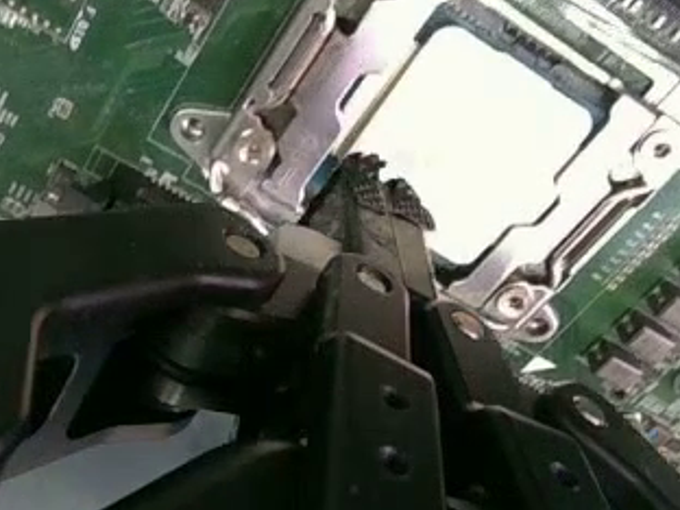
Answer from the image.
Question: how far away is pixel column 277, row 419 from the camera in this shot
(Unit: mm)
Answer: 101

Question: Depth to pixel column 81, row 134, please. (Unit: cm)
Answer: 18.3

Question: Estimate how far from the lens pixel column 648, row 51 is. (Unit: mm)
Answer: 171

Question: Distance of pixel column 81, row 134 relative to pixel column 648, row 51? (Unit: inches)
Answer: 4.6

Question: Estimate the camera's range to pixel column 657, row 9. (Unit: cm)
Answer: 16.7

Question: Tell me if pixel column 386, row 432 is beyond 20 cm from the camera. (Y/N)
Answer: N

